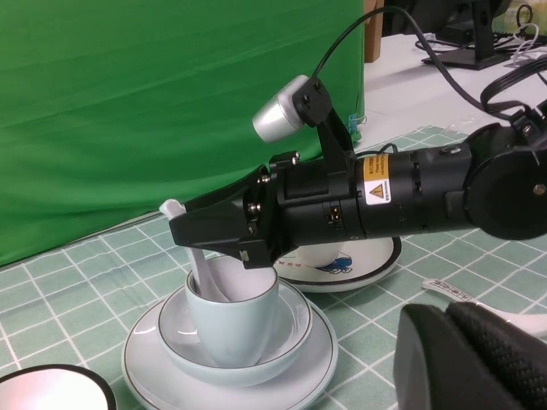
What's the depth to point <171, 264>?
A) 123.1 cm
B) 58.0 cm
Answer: B)
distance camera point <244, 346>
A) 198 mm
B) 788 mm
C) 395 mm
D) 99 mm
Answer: C)
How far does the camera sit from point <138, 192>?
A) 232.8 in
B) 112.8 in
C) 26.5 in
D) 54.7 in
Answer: C)
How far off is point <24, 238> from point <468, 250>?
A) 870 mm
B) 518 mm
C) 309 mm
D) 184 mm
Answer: B)
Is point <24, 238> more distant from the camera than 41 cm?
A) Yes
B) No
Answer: A)
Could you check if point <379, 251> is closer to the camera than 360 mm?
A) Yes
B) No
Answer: B)
